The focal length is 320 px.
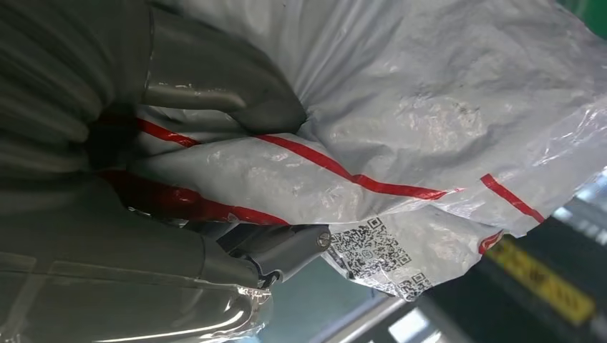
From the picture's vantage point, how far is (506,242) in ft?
0.85

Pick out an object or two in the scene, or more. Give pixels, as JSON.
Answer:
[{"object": "package", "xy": [430, 143]}]
